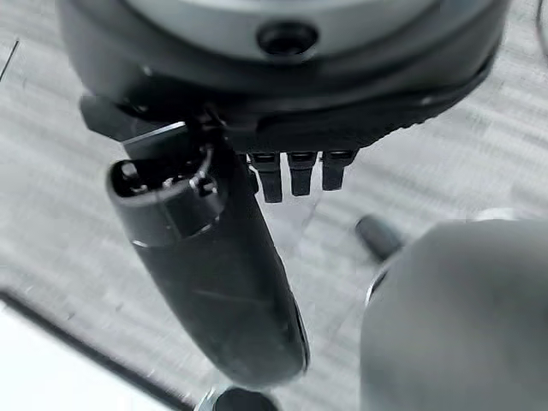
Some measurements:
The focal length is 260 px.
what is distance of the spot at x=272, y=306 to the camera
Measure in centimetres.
about 6.5 centimetres
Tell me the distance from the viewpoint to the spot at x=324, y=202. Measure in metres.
about 0.569 metres
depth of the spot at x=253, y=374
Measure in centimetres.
about 7.5 centimetres
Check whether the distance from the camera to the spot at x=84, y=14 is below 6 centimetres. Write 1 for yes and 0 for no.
1
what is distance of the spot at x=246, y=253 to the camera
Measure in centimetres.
about 5.7 centimetres
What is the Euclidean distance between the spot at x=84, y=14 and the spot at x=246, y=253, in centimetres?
about 4.9 centimetres
